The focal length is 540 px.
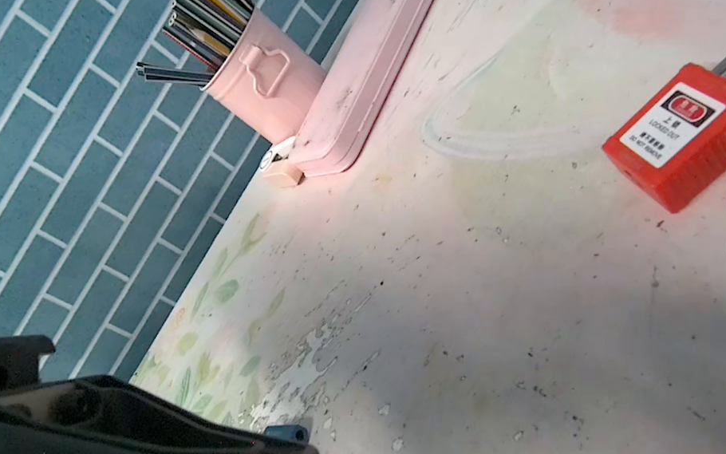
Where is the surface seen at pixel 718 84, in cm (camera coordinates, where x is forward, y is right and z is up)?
(22.1, 13.7, 5.0)

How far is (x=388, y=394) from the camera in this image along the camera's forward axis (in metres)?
0.29

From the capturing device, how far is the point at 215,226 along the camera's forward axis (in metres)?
0.73

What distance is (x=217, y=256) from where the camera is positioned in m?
0.62

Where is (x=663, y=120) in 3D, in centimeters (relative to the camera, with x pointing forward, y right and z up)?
(23.1, 12.2, 3.9)

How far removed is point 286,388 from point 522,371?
0.626ft

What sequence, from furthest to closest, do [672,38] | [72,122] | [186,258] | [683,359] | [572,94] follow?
[186,258], [72,122], [572,94], [672,38], [683,359]

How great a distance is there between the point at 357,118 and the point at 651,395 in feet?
1.07

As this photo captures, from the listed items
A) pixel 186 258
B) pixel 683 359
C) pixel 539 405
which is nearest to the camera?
pixel 683 359

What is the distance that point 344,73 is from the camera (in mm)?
512

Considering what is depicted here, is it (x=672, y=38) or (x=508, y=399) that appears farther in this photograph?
(x=672, y=38)

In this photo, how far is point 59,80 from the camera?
2.018 feet

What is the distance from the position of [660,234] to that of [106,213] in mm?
621

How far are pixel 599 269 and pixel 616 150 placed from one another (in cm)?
4.8

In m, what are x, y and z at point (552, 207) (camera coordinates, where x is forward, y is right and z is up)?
(0.278, 0.095, 0.007)

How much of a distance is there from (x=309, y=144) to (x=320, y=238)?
0.09 m

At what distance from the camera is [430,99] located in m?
0.43

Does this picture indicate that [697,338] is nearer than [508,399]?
Yes

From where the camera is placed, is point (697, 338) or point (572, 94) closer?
point (697, 338)

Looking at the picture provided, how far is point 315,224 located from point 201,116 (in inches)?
12.09

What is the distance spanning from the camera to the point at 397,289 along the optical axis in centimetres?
33.7

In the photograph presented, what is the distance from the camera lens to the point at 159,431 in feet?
0.46

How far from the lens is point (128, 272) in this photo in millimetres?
687
